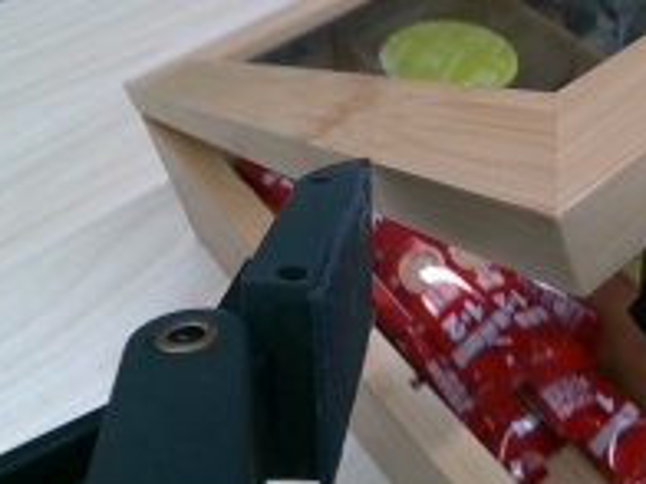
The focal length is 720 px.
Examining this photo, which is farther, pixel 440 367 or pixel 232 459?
pixel 440 367

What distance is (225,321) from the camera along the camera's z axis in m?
0.075

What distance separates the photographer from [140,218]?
0.344 m

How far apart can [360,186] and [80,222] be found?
27.7 cm

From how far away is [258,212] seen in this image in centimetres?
23.5

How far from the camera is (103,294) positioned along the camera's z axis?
1.055 ft

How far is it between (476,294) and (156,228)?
0.170 meters

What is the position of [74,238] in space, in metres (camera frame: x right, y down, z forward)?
(-0.108, -0.002, 0.343)

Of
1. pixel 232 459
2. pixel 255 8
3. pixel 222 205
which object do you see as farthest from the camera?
pixel 255 8

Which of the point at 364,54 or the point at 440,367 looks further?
the point at 364,54

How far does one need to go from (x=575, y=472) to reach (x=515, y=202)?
0.590 ft

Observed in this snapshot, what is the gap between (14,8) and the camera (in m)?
0.469

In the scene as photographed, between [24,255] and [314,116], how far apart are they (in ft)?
0.733

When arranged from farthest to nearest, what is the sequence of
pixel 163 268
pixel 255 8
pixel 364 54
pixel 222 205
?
1. pixel 255 8
2. pixel 163 268
3. pixel 364 54
4. pixel 222 205

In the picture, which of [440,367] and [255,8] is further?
[255,8]

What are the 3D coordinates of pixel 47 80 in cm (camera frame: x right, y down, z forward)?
(-14.7, -8.9, 41.7)

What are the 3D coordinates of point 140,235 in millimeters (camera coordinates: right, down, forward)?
(-79, -4, 338)

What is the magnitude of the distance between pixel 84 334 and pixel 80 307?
1.3 cm

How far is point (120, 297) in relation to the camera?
318 mm

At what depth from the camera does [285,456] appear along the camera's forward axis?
81 millimetres

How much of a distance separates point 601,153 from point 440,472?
11.1 cm

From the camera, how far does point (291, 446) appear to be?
80 millimetres

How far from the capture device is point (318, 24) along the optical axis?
0.926ft
